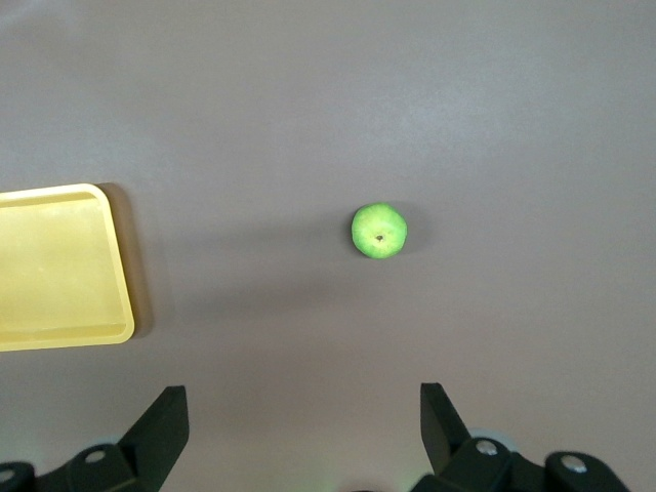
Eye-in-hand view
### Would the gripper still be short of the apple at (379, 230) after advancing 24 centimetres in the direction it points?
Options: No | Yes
Yes

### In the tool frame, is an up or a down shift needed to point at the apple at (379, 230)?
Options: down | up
up

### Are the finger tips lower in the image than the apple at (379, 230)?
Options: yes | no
yes

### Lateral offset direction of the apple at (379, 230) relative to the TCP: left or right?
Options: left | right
right

